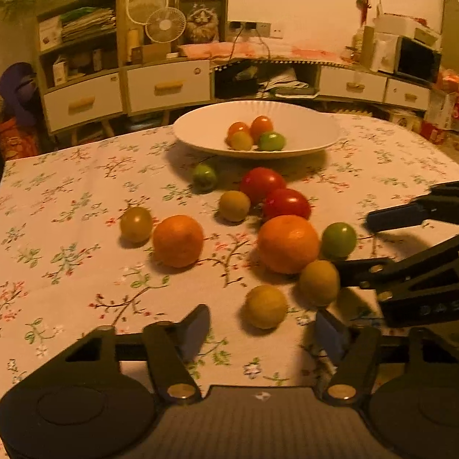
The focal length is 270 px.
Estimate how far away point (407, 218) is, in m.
0.194
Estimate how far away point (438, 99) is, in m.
1.354
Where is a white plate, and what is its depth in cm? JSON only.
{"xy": [309, 130], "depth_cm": 34.1}
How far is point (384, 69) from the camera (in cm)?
121.1
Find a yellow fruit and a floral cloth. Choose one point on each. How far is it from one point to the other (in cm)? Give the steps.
Yellow fruit: pixel (320, 277), depth: about 16.4 cm
Floral cloth: pixel (58, 274), depth: about 17.4 cm
Gap across the image: about 20.0 cm
Depth gap = 17.4 - 16.4 = 1.0 cm
Total distance = sqrt(gap across the image^2 + depth gap^2) = sqrt(20.0^2 + 1.0^2) = 20.0 cm
